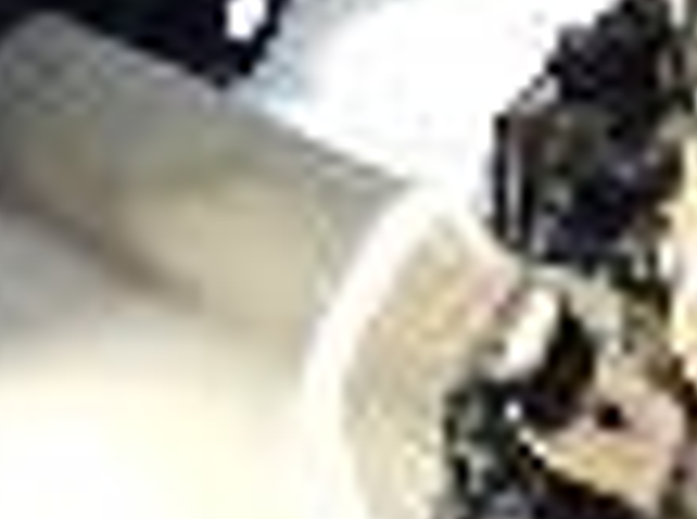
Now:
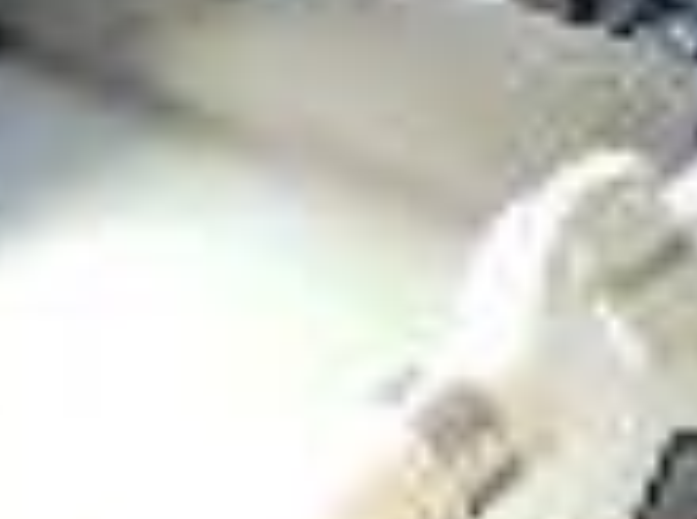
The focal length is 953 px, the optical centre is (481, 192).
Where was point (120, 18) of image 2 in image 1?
[104, 176]
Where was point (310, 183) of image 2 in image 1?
[273, 360]
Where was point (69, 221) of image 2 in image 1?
[33, 370]
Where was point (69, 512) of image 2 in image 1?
out of view
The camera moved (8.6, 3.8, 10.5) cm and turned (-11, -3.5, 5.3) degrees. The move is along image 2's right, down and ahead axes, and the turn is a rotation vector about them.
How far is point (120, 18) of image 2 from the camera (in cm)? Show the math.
In image 1: (104, 176)
Lens distortion: too large to triangulate
Depth ≈ 292.9 cm
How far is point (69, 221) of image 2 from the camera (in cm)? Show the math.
In image 1: (33, 370)
Lens distortion: too large to triangulate
Depth ≈ 271.1 cm
